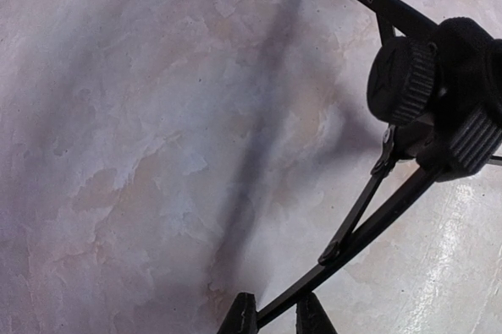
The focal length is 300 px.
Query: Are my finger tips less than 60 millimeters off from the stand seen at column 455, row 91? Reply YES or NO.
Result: NO.
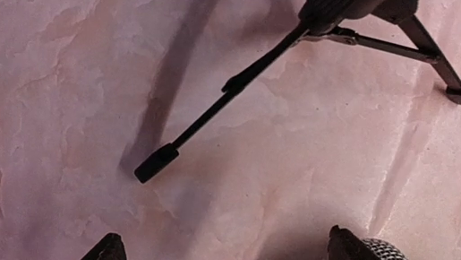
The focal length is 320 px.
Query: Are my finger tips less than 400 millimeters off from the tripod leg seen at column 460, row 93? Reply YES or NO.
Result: YES.
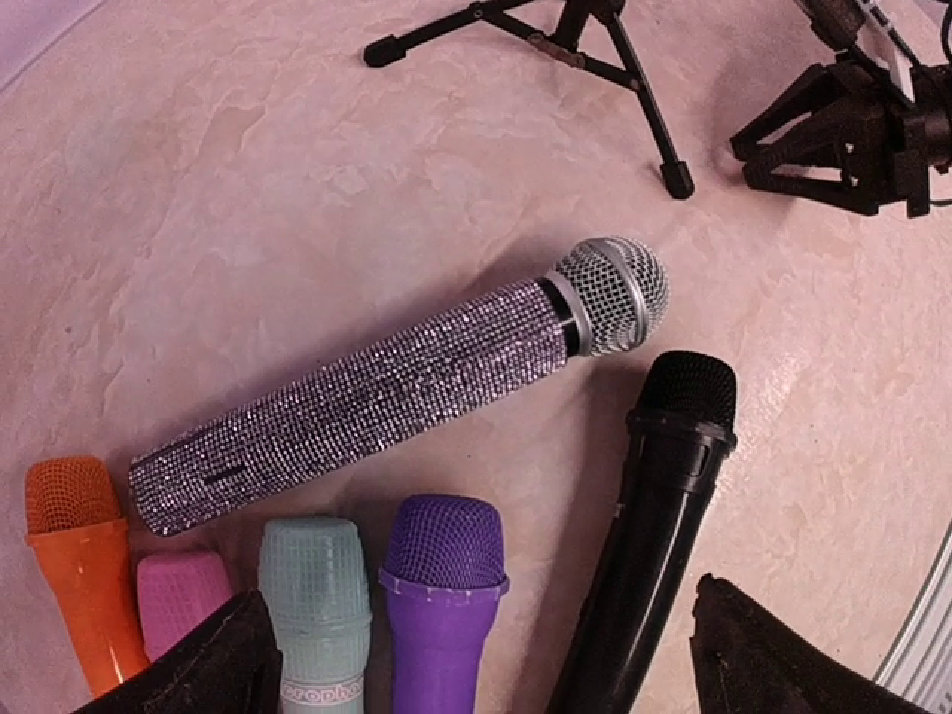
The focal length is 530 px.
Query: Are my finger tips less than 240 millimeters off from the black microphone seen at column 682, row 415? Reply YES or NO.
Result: YES.
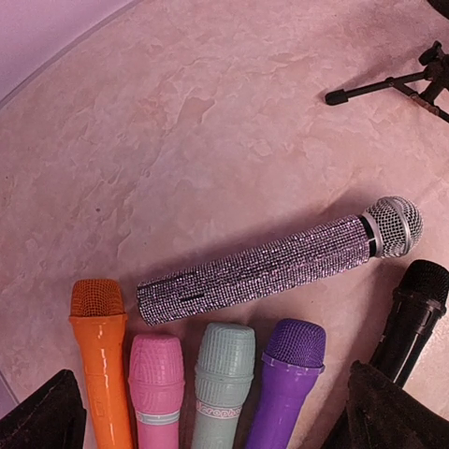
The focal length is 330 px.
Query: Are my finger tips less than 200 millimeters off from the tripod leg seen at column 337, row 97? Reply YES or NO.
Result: NO.
